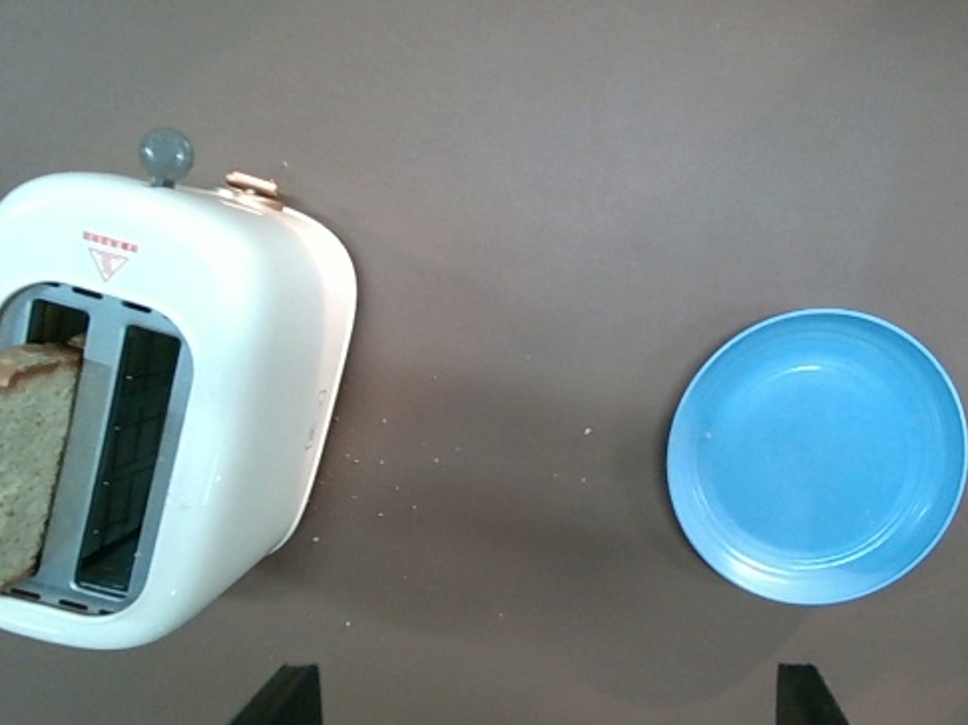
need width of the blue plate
7.8 inches
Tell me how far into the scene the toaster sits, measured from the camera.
13.5 inches
